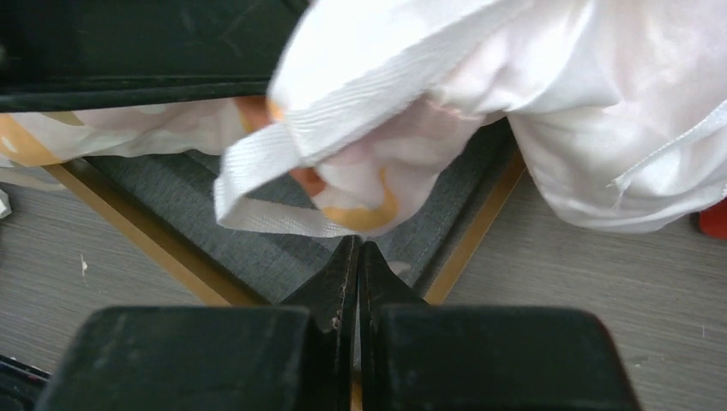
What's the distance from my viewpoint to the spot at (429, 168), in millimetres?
92 mm
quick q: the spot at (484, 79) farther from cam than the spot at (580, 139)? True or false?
False
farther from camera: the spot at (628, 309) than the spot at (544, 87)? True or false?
True
